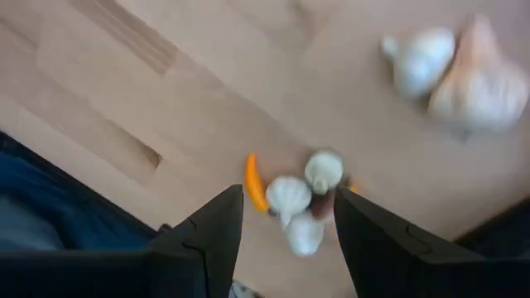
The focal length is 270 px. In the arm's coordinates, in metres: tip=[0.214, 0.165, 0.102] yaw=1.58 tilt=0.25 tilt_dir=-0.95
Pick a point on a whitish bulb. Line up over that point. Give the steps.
Whitish bulb: pixel (287, 189)
Spot straight below the gripper: (308, 110)
Gap right in the image ≈ -0.011 m
Gap up in the image ≈ -0.061 m
Image right, in the arm's axes = (cos(yaw), sin(yaw)) = (cos(1.58), sin(1.58)) = (-0.009, 1.000)
Image up, in the arm's axes = (-sin(yaw), cos(yaw)) = (-1.000, -0.009)
Move = gap right × image right + gap up × image up = -0.011 × (-0.009, 1.000) + (-0.061) × (-1.000, -0.009) = (0.061, -0.010) m
Target = tip + move = (0.214, 0.165) + (0.061, -0.010) = (0.275, 0.155) m
Distance to move = √(0.061² + (-0.010)²) = 0.062 m
Already lined up (within 0.02 m)? 0.062 ≥ 0.02, so no
